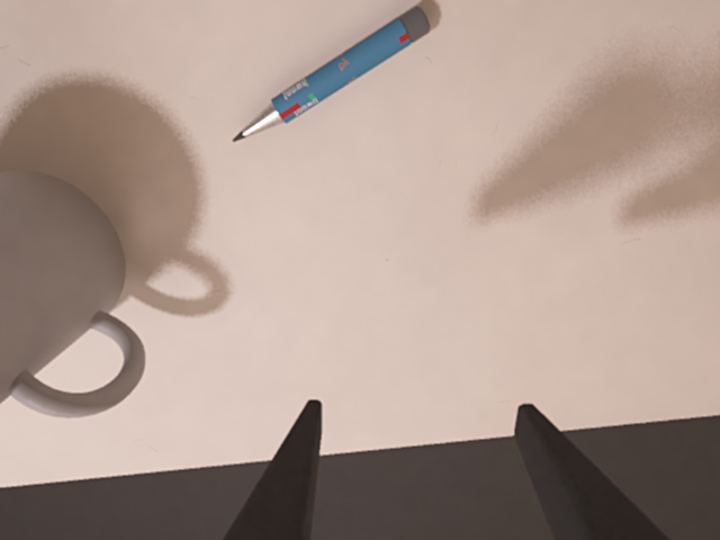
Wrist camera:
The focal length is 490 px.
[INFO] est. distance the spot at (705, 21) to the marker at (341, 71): 0.16m
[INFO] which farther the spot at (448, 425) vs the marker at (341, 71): the spot at (448, 425)
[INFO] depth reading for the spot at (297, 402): 0.29m
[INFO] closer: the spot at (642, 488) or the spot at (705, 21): the spot at (705, 21)
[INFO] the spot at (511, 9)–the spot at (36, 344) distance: 0.24m
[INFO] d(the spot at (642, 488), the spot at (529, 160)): 1.44m
